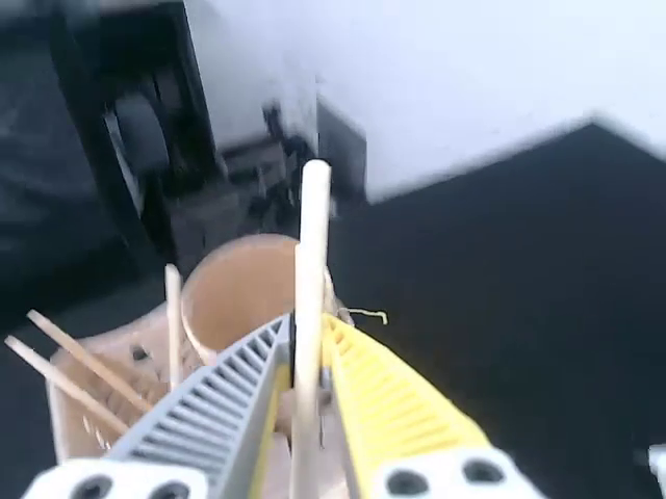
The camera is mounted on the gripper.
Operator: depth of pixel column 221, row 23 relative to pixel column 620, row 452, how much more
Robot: It's 1158 millimetres farther away.
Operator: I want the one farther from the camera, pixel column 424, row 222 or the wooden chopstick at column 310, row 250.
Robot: Pixel column 424, row 222, I'd say.
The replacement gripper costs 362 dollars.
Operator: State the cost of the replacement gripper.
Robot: 362 dollars
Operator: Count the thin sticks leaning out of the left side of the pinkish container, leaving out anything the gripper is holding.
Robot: Three
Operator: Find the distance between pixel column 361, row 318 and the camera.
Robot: Roughly 452 millimetres.
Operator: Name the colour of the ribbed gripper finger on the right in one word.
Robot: Yellow
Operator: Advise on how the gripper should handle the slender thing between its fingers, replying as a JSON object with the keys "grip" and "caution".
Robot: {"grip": "pinch it gently and keep it upright", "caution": "avoid squeezing or bending it hard, as it is thin and could snap"}
